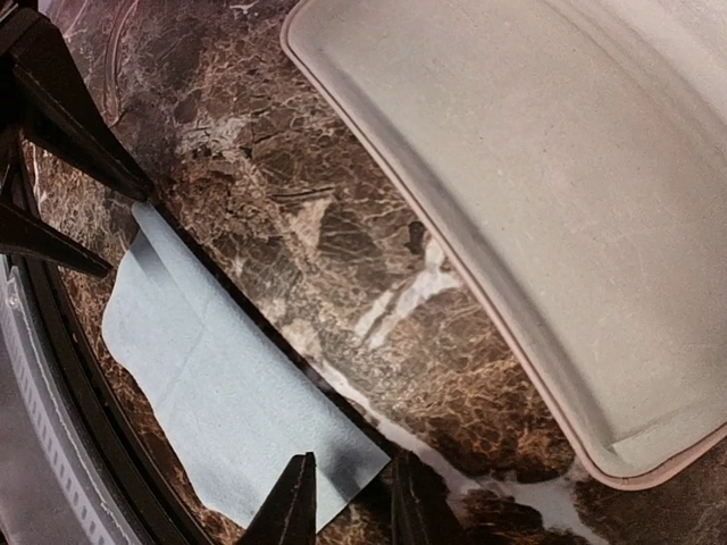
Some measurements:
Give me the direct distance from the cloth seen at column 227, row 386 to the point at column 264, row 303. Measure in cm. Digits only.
3.2
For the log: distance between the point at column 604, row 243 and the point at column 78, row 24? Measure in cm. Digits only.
40.7
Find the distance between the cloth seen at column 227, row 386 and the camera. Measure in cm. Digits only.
12.3
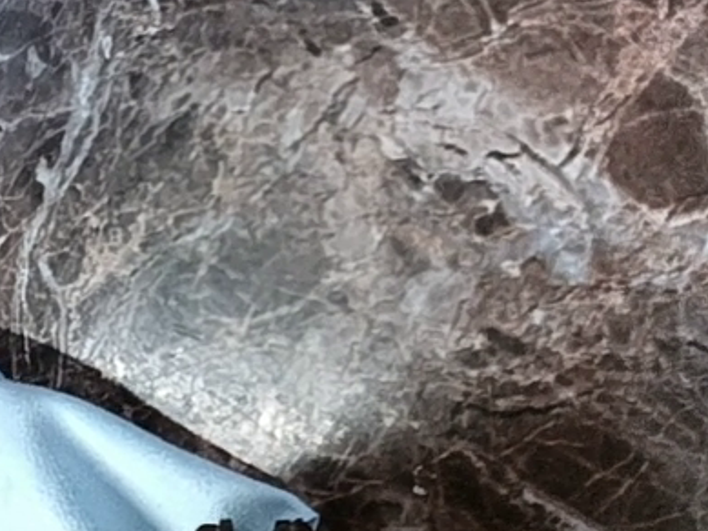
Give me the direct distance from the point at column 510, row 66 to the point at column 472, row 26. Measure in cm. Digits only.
0.8
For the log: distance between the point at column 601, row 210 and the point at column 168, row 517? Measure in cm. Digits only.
8.8
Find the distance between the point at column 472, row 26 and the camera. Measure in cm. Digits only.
8.1
